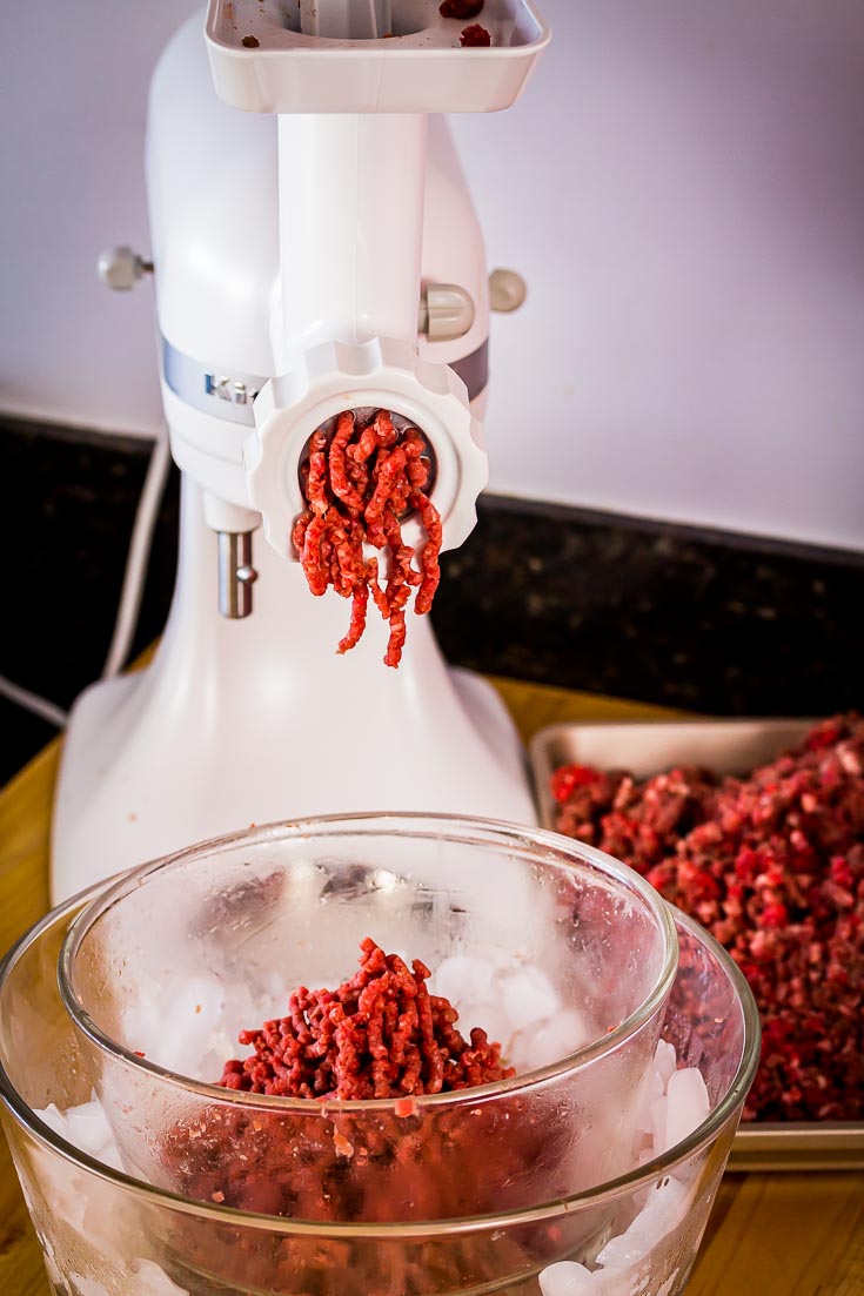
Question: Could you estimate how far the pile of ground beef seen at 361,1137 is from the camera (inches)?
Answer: 23.7 in

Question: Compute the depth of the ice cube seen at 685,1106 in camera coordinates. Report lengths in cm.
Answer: 65.7 cm

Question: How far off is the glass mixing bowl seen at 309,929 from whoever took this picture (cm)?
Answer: 73.2 cm

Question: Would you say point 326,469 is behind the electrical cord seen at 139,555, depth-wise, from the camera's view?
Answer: No

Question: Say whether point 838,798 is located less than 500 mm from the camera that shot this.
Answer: No

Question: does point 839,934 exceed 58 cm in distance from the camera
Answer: Yes

